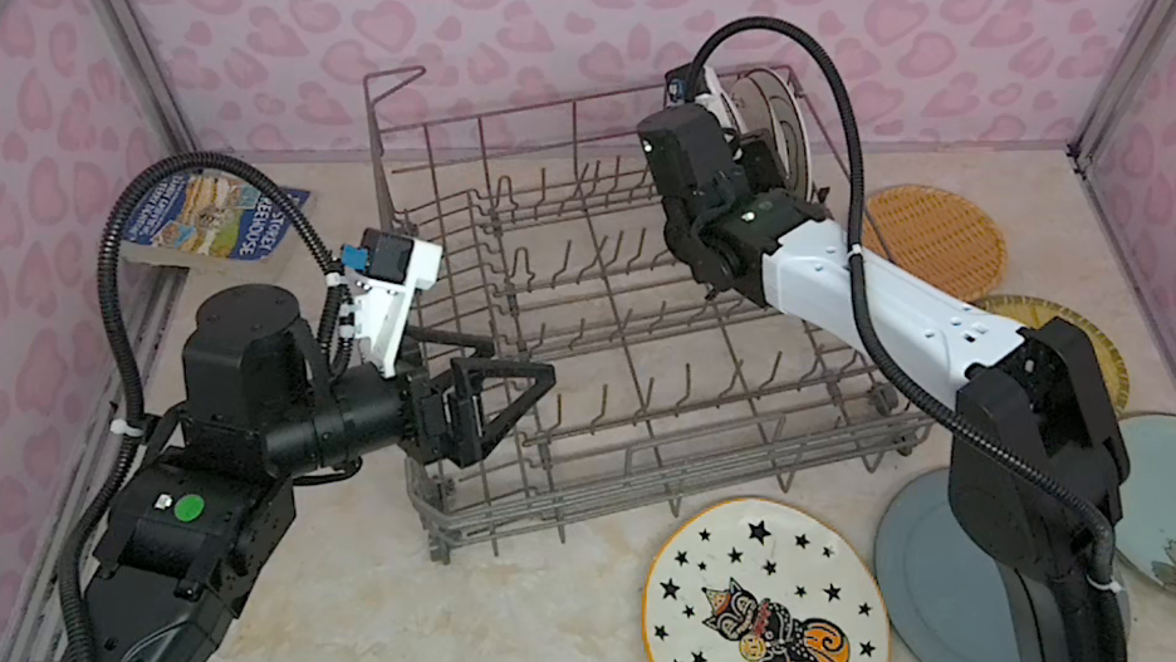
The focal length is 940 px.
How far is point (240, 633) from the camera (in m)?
0.850
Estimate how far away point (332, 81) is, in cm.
117.4
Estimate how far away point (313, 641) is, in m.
0.846
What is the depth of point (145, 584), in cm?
47.9
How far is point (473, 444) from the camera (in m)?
0.586
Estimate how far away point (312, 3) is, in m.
1.086
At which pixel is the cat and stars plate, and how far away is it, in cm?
(767, 633), 83.7 cm
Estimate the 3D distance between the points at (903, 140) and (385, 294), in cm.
87.1
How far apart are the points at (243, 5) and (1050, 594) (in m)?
0.984
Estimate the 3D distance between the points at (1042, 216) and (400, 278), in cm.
89.7
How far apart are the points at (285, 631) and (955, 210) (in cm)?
87.4
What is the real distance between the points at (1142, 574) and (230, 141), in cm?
114.9
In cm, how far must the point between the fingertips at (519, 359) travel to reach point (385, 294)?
11.7
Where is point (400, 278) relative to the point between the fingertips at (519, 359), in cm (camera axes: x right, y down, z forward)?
-7.2, -6.2, -6.9
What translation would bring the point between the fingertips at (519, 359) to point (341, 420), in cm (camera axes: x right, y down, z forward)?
-10.4, 2.5, -9.1
